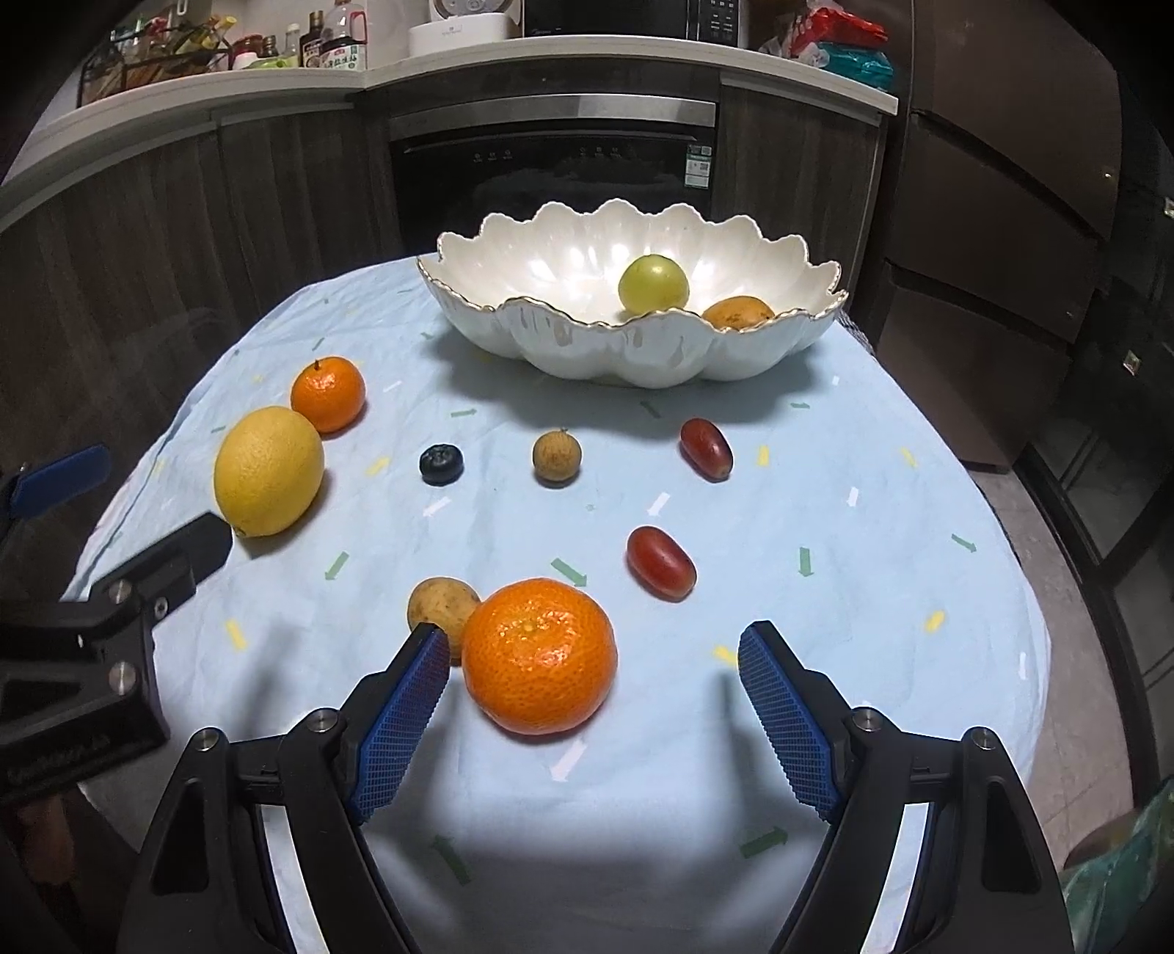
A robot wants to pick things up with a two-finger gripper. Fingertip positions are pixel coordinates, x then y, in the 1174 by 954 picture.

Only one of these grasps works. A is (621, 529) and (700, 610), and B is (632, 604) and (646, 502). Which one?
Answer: A

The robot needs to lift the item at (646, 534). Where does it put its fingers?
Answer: [[616, 593], [697, 544]]

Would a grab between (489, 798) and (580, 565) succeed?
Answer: Yes

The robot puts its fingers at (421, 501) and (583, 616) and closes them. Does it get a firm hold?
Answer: No

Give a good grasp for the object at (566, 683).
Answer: [[437, 695], [646, 644]]

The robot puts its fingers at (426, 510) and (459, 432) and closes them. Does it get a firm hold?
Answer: No

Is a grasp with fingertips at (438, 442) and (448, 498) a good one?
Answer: Yes

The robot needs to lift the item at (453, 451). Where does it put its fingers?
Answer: [[400, 481], [484, 454]]

